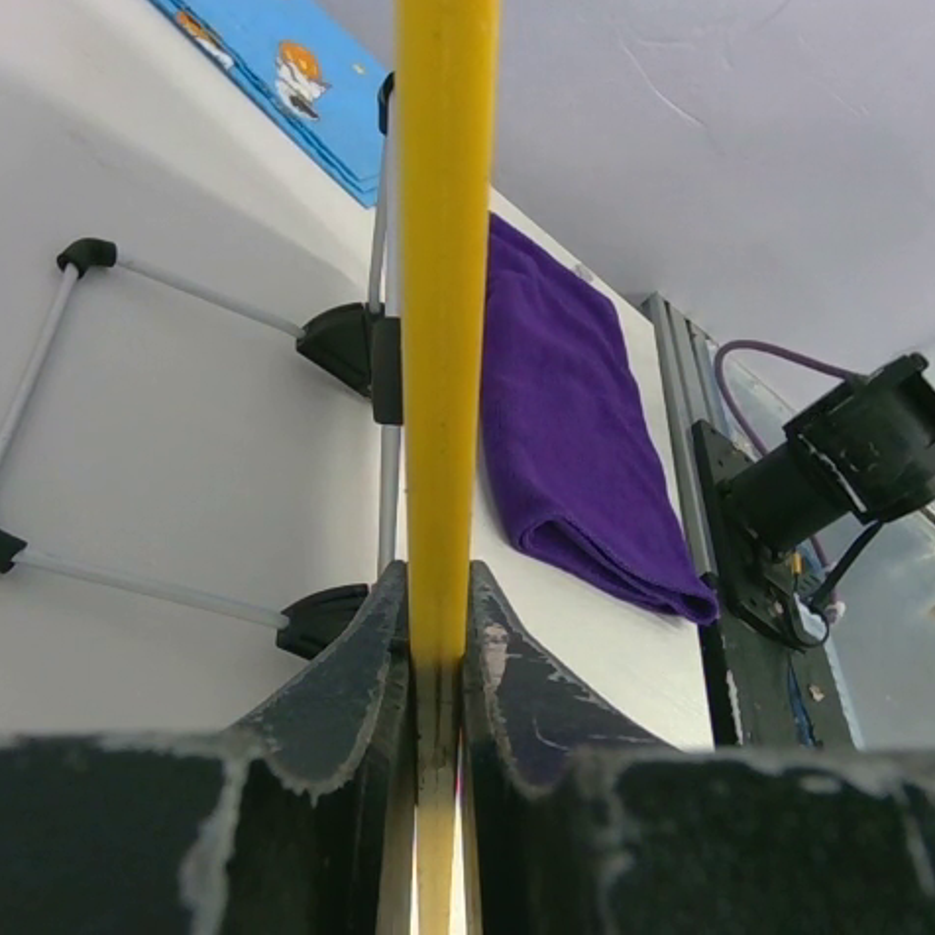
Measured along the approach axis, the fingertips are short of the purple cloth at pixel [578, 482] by 19.8 cm.
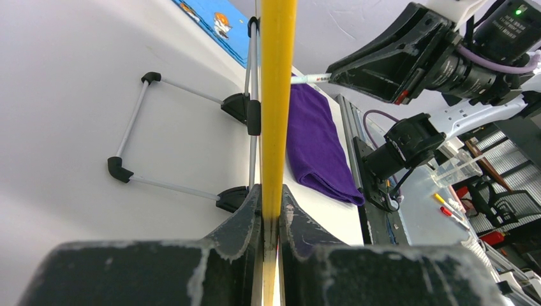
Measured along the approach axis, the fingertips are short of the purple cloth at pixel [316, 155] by 19.9 cm.
